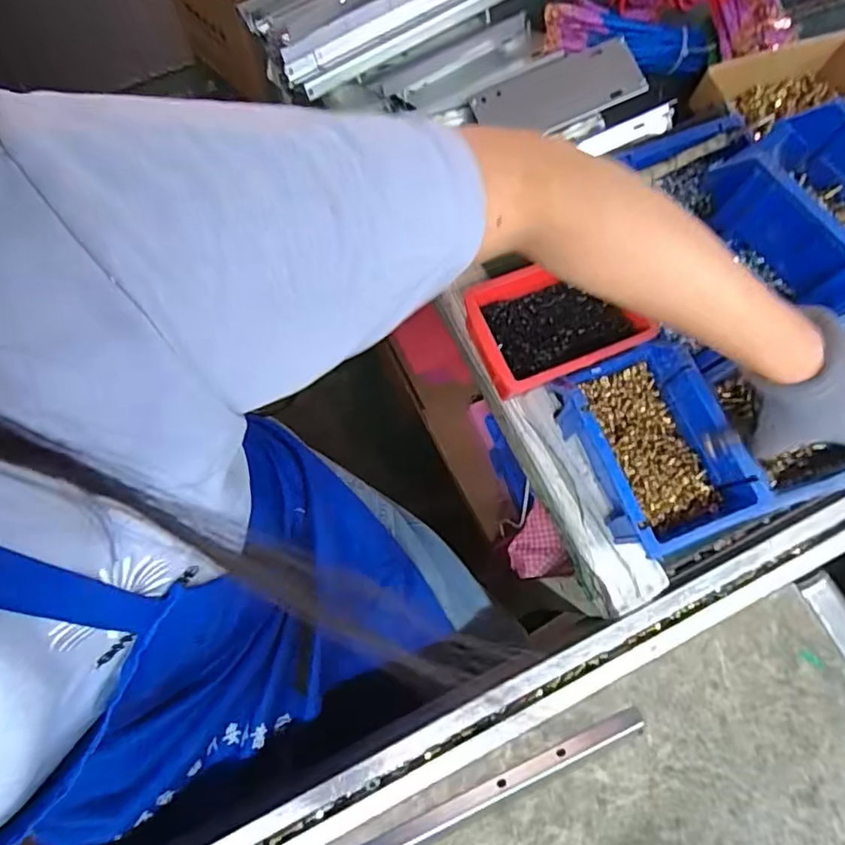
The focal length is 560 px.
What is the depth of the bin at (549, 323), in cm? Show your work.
Endpoints: (497, 392), (657, 328)
Actual size ≈ 15.3 cm
Apparent size = √((657 − 497)² + (392 − 328)²) = 172 px
Distance = focal length × actual size / apparent size = 560 × 15.3 / 172 = 49.8 cm
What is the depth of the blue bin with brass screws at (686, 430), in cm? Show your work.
Endpoints: (614, 357), (709, 540)
Actual size ≈ 16.8 cm
Apparent size = √((709 − 614)² + (540 − 357)²) = 206 px
Distance = focal length × actual size / apparent size = 560 × 16.8 / 206 = 45.7 cm
